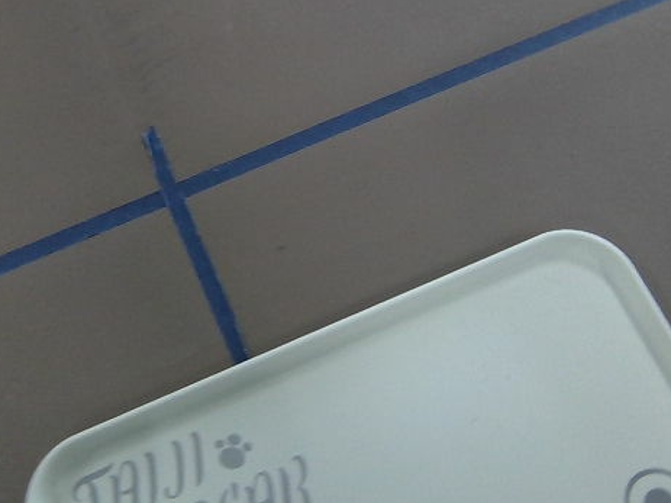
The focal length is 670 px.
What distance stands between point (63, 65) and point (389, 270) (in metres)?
0.214

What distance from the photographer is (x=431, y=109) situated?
1.204ft

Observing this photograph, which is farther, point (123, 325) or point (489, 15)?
point (489, 15)

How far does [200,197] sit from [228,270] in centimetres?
4.2

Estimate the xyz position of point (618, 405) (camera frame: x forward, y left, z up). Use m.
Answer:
(0.329, -0.133, -0.072)

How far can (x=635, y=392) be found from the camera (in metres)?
0.330

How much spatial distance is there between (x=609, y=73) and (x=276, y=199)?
19.6 centimetres

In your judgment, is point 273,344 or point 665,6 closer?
point 273,344

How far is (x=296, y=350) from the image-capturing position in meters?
0.328

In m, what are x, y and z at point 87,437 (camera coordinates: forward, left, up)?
(0.314, 0.116, -0.087)

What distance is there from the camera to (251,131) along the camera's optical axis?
14.23 inches

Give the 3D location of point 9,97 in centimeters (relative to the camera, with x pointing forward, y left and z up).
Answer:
(36.3, 18.1, 8.5)

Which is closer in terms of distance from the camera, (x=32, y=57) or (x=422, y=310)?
(x=422, y=310)

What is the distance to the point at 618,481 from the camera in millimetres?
320

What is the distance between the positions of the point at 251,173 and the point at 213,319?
0.262 ft

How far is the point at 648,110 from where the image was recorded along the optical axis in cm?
36.9

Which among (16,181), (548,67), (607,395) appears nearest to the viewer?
(607,395)

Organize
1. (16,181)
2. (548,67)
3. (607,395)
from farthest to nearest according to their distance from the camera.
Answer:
(548,67), (16,181), (607,395)

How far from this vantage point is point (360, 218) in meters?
0.351

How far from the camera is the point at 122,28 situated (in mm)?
375

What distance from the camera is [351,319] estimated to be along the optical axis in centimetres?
33.2

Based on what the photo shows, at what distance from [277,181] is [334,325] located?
0.269 feet

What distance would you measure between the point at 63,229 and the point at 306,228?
0.416 ft
